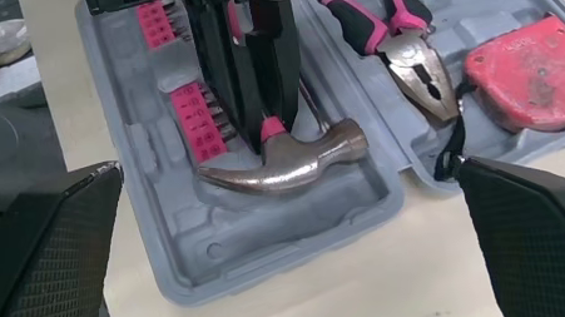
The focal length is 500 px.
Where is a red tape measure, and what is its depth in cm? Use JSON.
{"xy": [536, 72], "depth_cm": 23.8}
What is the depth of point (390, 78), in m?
0.25
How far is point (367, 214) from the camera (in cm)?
21.7
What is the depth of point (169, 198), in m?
0.24
